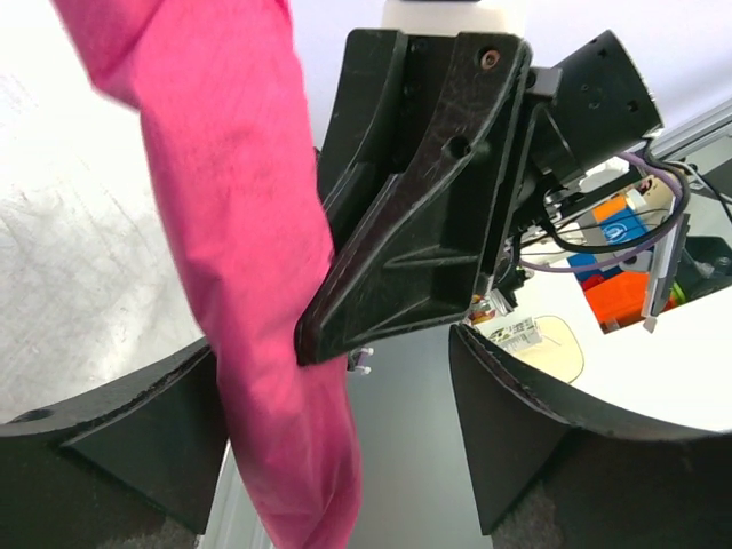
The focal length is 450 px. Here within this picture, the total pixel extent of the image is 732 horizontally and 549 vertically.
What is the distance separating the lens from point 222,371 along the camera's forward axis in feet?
0.341

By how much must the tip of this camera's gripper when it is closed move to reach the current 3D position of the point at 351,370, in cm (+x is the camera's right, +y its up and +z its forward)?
(-0.8, -8.3, 35.1)

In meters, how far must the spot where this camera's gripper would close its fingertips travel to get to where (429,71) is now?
0.100

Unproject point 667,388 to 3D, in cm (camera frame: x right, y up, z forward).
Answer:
(148.7, -53.2, 217.7)

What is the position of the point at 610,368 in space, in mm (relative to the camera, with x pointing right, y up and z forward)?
(1303, -471, 2357)

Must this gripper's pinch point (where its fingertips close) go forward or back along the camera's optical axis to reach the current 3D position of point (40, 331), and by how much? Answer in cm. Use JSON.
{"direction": "forward", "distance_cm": 10.8}

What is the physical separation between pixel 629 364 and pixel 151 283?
254.9 cm

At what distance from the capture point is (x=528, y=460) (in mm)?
80

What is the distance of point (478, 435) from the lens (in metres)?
0.116

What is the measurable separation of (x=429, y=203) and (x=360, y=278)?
0.112 ft

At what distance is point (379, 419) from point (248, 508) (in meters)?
0.215

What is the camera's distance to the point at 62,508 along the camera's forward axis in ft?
0.207

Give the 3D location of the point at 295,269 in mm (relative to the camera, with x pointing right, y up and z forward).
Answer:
(-16, 2, 107)

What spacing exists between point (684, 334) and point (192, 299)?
2.735 m

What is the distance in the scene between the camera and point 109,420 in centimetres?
7.2

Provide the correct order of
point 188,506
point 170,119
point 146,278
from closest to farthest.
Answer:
point 170,119 < point 188,506 < point 146,278

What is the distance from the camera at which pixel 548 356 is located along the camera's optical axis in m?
2.423

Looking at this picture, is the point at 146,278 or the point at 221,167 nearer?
the point at 221,167

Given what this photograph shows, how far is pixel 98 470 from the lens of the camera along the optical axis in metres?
0.069

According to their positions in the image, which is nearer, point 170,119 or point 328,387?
point 170,119

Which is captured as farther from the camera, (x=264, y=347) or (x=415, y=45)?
(x=415, y=45)

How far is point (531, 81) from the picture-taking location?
0.528 feet

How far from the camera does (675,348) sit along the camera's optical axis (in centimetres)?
223.9

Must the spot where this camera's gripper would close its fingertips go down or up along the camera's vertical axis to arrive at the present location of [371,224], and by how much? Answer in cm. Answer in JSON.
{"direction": "up", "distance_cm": 3.3}

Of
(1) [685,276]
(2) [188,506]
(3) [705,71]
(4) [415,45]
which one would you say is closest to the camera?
(2) [188,506]
